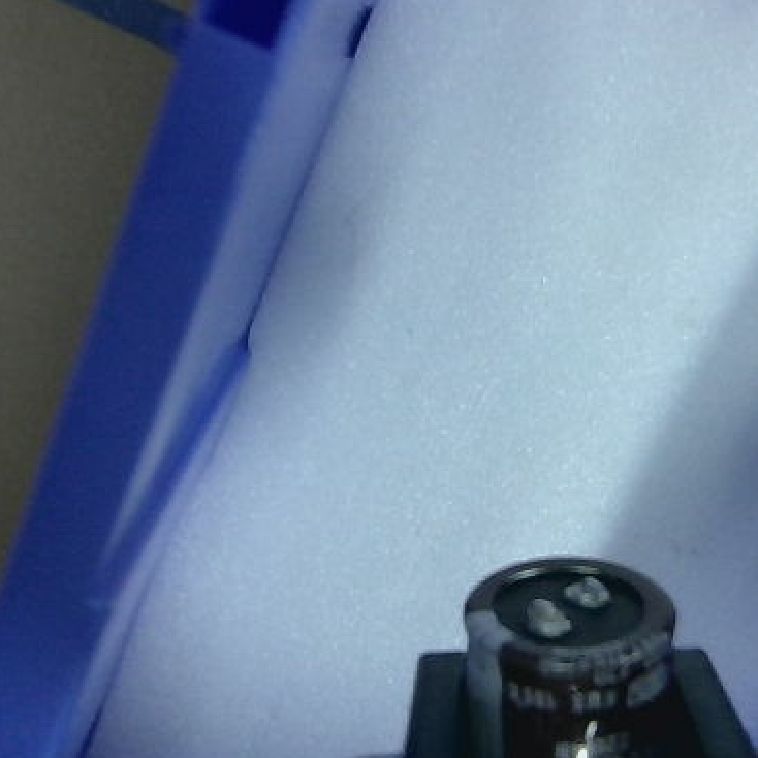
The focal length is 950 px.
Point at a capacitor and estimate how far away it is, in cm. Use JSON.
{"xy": [571, 635], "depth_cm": 12.8}
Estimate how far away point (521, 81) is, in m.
0.236
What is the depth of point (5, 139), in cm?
23.3
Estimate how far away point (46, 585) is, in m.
0.158
